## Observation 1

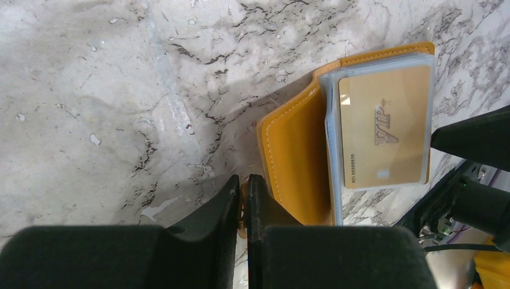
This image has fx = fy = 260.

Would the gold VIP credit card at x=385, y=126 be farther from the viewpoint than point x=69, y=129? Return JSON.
{"value": true}
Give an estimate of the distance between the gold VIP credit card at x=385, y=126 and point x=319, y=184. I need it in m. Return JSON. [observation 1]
{"value_m": 0.056}
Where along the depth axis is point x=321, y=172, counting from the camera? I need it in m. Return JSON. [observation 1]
{"value_m": 0.176}
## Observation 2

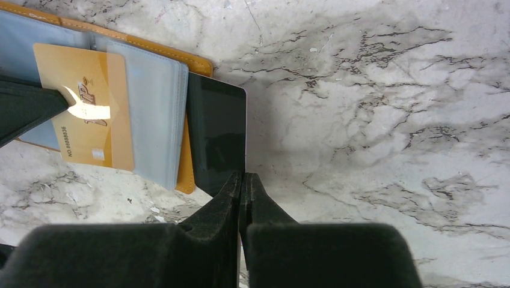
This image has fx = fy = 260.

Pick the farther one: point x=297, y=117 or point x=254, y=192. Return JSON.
{"value": "point x=297, y=117"}
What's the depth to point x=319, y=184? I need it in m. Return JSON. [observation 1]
{"value_m": 0.177}
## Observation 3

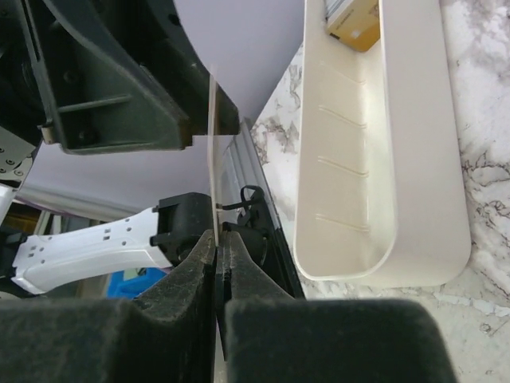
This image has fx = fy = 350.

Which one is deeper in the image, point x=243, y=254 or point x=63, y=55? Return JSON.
{"value": "point x=63, y=55"}
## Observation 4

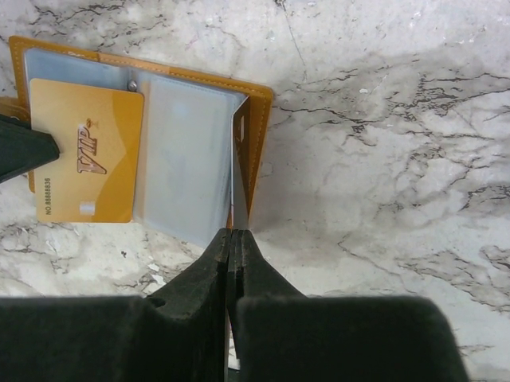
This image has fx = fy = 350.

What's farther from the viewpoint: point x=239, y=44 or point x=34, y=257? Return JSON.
{"value": "point x=34, y=257"}
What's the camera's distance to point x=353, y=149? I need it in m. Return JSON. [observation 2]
{"value_m": 0.155}
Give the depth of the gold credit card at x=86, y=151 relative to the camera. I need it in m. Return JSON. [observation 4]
{"value_m": 0.190}
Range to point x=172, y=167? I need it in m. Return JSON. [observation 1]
{"value_m": 0.128}
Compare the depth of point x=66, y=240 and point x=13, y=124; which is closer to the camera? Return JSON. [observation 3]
{"value": "point x=13, y=124"}
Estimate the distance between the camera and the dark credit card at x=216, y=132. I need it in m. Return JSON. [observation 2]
{"value_m": 0.160}
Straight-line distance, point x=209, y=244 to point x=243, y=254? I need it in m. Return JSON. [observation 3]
{"value_m": 0.016}
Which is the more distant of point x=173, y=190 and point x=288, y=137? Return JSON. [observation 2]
{"value": "point x=173, y=190"}
